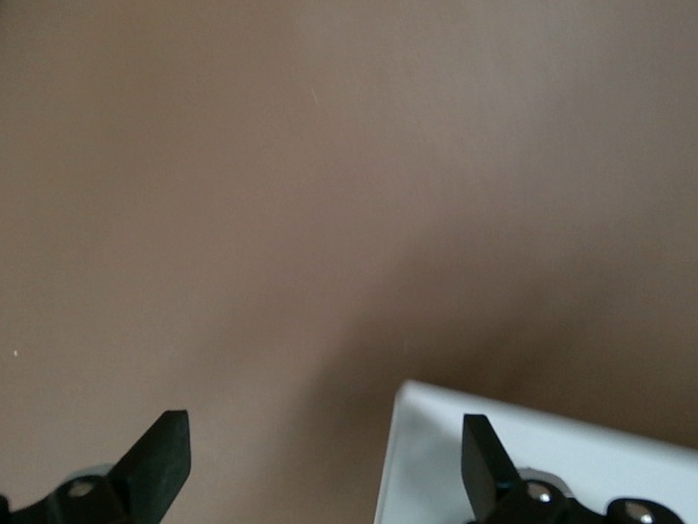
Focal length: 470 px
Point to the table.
(274, 207)

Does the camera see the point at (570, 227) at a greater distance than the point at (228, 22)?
no

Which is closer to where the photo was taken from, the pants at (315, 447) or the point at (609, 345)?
pants not visible

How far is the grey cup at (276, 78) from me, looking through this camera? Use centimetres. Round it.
no grey cup in this image

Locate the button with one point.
not in the image

